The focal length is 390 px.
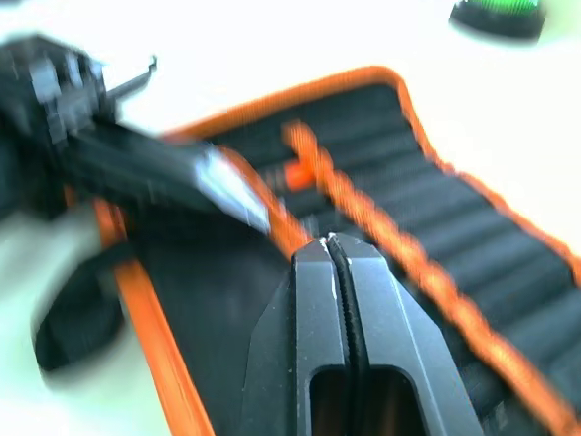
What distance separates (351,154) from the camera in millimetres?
199

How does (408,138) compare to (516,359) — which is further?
(408,138)

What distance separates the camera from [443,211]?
0.589ft

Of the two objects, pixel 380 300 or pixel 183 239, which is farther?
pixel 183 239

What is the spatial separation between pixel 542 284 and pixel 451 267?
37 mm

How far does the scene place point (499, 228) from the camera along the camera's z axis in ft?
0.57

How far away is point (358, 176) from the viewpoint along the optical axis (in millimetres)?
191

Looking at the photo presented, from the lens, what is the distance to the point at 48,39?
126 mm

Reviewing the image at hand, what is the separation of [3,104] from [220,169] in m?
0.07

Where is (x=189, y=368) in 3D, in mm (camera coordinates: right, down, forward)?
(-31, 46, 116)

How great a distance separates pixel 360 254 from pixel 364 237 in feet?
0.29

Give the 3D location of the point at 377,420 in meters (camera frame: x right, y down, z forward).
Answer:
(0.014, 0.032, 0.060)

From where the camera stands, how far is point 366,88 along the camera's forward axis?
213mm

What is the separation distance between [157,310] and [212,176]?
0.05m

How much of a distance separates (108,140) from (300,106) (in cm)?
10.2

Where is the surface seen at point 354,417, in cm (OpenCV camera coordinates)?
(1.0, 3.2, 6.1)

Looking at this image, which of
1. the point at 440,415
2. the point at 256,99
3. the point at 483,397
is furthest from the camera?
the point at 256,99

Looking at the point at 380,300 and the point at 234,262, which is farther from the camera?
the point at 234,262

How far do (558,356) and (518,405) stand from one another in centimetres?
2.6

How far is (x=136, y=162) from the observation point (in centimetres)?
12.8

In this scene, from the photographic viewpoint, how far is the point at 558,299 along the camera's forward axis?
0.15m

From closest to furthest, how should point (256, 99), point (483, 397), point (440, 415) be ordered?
1. point (440, 415)
2. point (483, 397)
3. point (256, 99)

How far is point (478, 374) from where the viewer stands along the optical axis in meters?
0.12
